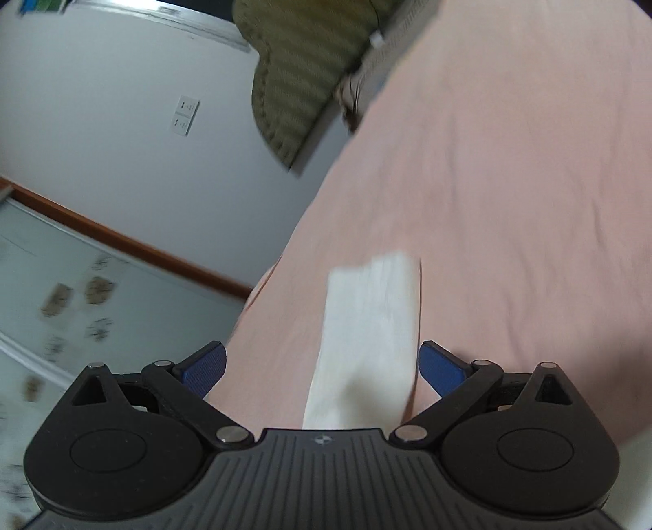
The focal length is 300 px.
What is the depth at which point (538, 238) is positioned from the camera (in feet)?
0.475

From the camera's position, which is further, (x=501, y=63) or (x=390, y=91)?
(x=390, y=91)

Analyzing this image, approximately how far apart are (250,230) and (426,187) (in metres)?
1.394

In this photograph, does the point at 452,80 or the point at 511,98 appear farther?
the point at 452,80

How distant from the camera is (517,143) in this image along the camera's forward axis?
0.572ft

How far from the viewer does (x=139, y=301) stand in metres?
1.361

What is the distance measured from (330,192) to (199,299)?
1.340m

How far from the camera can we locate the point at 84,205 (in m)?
1.346

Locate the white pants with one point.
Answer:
[366, 338]

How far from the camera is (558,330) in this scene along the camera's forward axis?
0.387ft

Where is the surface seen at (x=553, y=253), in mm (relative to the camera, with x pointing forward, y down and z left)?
(133, -13, -126)

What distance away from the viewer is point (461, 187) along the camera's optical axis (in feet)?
0.725

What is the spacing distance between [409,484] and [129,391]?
0.263 ft

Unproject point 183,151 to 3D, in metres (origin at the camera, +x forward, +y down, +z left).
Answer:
(1.253, -0.597, 0.676)

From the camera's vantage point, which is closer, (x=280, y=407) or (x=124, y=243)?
(x=280, y=407)

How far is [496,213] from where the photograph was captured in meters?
0.180

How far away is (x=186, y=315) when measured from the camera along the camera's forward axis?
1.474 meters

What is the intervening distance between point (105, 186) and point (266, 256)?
1.036 metres
